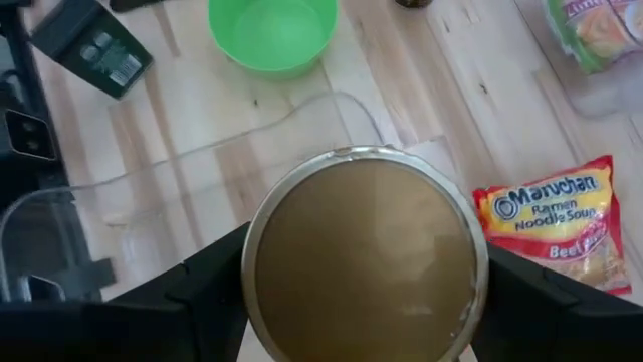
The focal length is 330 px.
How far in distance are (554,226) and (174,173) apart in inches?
13.53

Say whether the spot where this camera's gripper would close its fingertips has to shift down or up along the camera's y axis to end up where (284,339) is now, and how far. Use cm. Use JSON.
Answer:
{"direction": "down", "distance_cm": 1.7}

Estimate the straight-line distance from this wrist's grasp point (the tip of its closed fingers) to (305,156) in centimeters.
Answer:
22.2

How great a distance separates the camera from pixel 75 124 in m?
0.328

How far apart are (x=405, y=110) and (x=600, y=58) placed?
17.7cm

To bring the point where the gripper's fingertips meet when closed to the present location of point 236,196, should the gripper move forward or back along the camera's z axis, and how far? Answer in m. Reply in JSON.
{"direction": "forward", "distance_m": 0.210}

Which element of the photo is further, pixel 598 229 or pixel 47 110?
pixel 47 110

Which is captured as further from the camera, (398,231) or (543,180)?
(543,180)

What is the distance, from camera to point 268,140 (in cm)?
32.7

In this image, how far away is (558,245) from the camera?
263 mm

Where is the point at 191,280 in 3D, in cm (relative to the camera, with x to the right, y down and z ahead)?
(-2.7, 2.0, 6.6)

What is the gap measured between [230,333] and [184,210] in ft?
0.863

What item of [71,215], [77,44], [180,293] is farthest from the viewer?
[71,215]

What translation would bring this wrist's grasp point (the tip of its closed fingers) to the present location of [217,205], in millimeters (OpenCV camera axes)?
(-112, 4, 208)

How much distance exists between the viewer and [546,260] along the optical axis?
264 millimetres

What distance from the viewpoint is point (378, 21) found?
34.6 centimetres

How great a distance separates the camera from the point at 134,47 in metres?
0.307

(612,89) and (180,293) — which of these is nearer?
(180,293)

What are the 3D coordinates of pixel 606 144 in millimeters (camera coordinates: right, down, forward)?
(288, -39, 329)

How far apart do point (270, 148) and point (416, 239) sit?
0.265 m

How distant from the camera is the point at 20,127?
11.28 inches

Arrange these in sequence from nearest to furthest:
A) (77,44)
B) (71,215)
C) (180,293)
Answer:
(180,293), (77,44), (71,215)

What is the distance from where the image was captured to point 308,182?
77 mm

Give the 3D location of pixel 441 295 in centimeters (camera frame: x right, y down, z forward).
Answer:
(2.8, 2.6, 7.6)

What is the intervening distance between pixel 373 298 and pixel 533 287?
3.3 cm

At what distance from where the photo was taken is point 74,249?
1.017ft

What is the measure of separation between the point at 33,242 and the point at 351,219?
0.369 m
